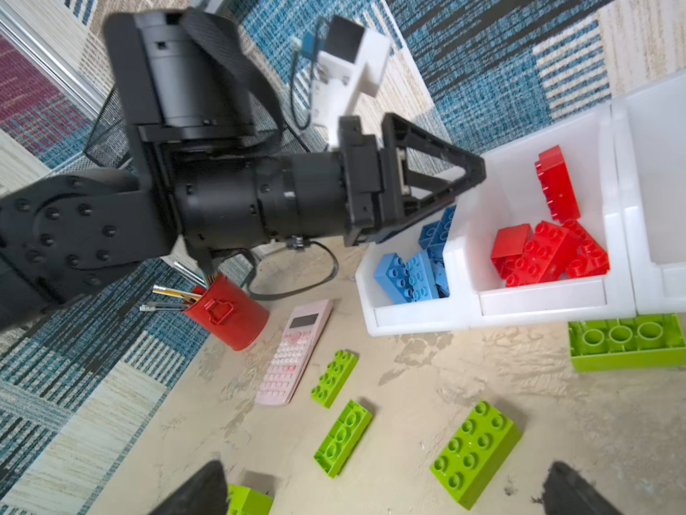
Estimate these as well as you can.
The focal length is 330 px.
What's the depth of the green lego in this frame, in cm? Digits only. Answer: 22.6
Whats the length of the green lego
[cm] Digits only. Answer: 6.2
